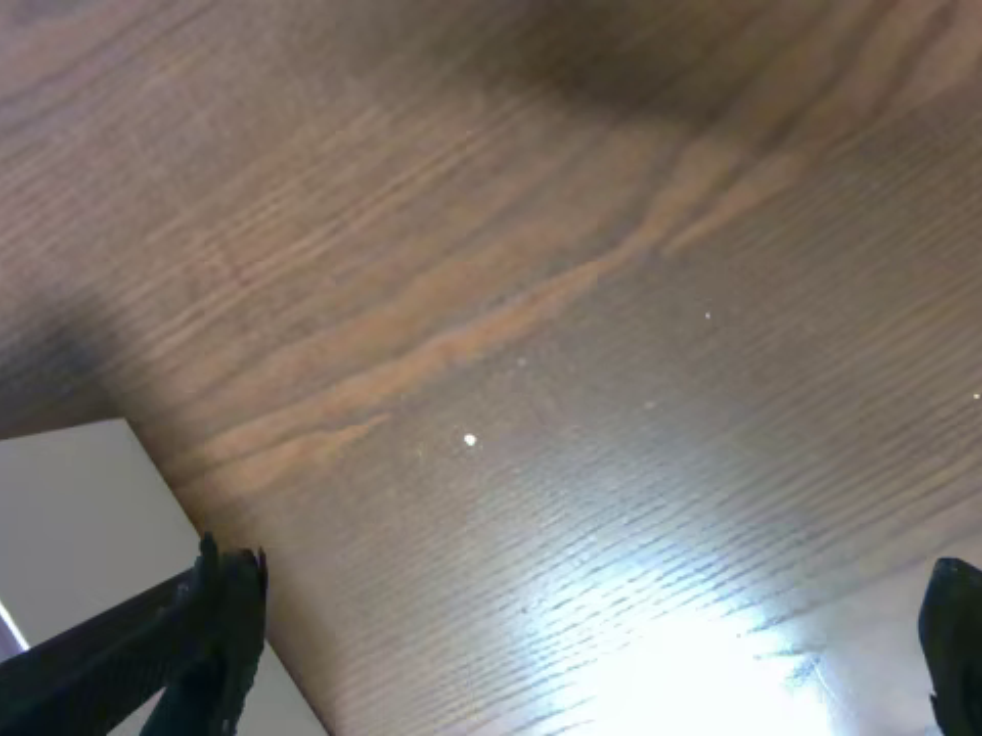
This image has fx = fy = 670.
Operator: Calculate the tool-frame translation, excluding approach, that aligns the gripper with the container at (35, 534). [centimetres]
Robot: left: 19.9 cm and down: 8.1 cm
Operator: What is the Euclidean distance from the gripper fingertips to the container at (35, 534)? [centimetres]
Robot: approx. 24.3 cm
